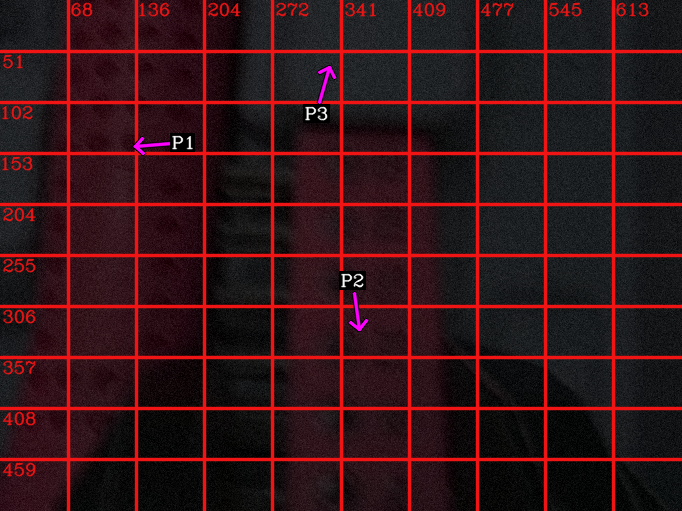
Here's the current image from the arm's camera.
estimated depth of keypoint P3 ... 10cm
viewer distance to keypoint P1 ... 10cm
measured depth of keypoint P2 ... 10cm
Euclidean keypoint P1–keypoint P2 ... 3cm
